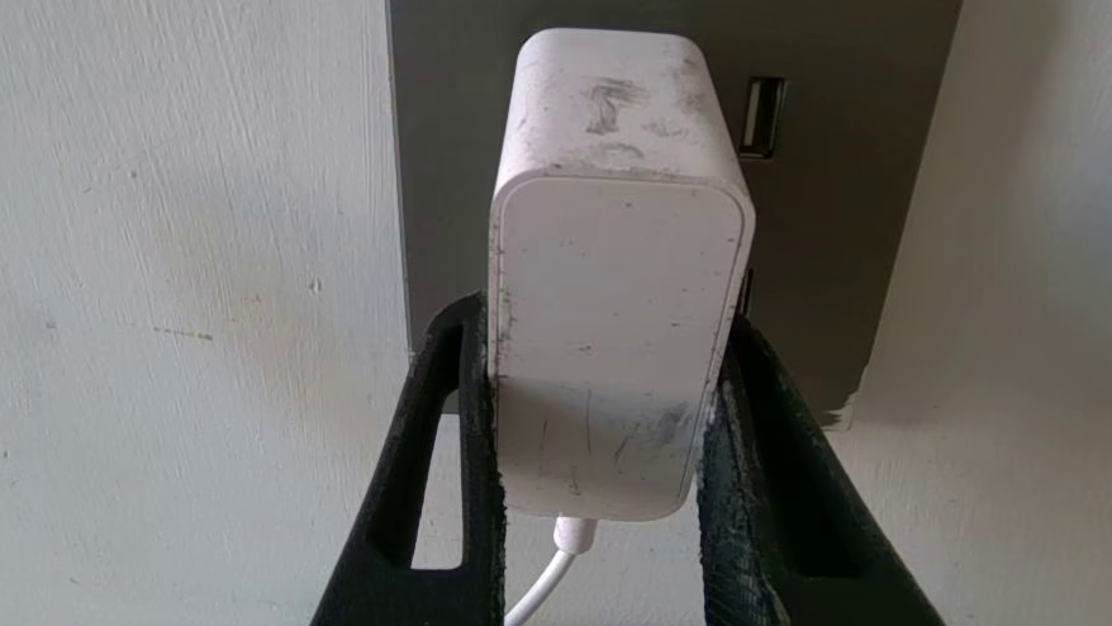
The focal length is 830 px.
If you crop this photo from the bottom edge upward, is the white adapter at <622, 210> the last of the two to be cut away, compared with the dark grey square wall socket at <813, 4>?
Answer: No
Which side of the dark grey square wall socket at <813, 4>, left or right from the camera's view, is farther from the white adapter at <622, 210> for a hand to reach in?
Answer: Right
Poking the dark grey square wall socket at <813, 4> so it drifts away from the white adapter at <622, 210>: right or left side, as the camera sees it?
Answer: Left
